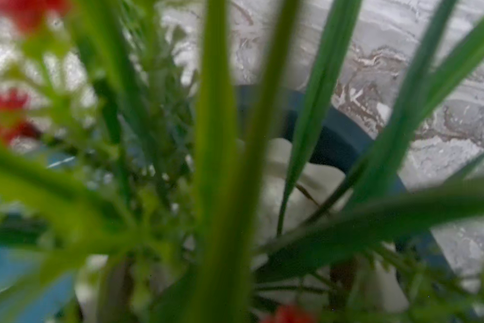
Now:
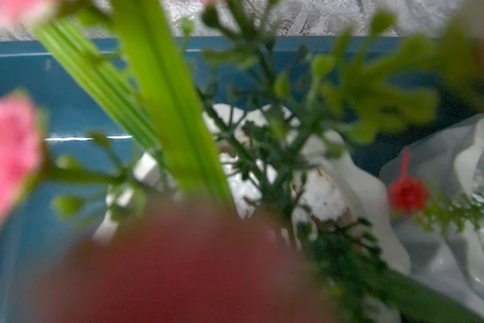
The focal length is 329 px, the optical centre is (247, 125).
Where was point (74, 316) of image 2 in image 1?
moved
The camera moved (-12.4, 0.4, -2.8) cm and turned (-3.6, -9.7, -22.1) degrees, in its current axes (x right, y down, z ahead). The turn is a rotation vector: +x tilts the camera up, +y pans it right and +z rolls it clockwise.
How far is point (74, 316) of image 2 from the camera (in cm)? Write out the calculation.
In image 1: it moved, so can't triangulate
Depth ≈ 4.7 cm
